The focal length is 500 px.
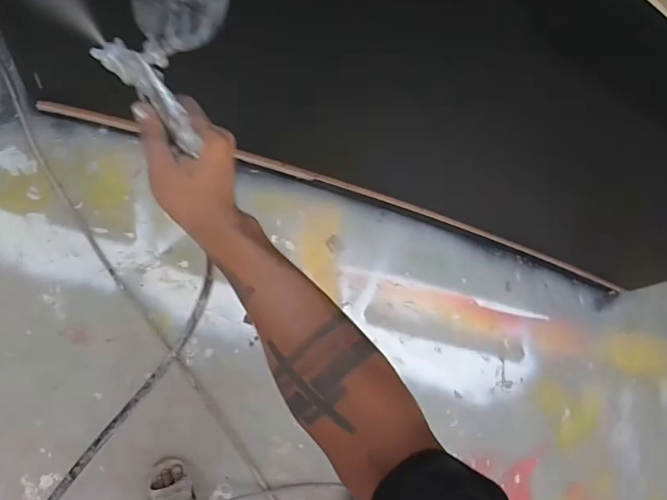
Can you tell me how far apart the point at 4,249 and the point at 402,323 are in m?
1.053

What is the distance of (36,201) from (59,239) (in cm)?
12.2

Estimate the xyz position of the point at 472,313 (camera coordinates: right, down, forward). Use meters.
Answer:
(0.412, 0.177, 1.398)

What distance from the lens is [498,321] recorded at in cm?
143.1

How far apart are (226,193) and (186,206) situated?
0.119 feet

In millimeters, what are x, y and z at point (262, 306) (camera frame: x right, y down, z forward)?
(-59, 48, 416)

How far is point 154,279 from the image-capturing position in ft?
3.703

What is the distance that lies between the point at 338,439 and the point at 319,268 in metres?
0.906

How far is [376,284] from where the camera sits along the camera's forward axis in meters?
1.320

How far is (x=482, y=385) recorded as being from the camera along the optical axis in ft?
4.486

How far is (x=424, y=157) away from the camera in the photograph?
229.4cm

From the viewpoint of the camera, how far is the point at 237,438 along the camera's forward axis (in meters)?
1.113

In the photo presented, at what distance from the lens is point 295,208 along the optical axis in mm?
1280

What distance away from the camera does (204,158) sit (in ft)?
1.309

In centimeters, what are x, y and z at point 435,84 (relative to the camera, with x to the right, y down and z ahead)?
(50.9, -74.4, 218.1)

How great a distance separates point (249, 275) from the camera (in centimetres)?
41.4
